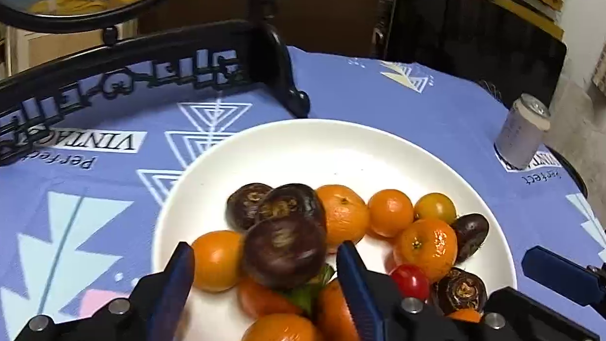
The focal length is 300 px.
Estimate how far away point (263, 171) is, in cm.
24.5
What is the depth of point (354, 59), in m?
0.49
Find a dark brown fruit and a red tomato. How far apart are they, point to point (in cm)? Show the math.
Dark brown fruit: pixel (284, 254), depth ≈ 12.9 cm
Red tomato: pixel (411, 278), depth ≈ 14.8 cm
Gap across the image ≈ 7.8 cm
Depth gap = 14.8 - 12.9 = 1.9 cm
Total distance = sqrt(gap across the image^2 + depth gap^2) = sqrt(7.8^2 + 1.9^2) = 8.0 cm
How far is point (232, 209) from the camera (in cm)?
19.8
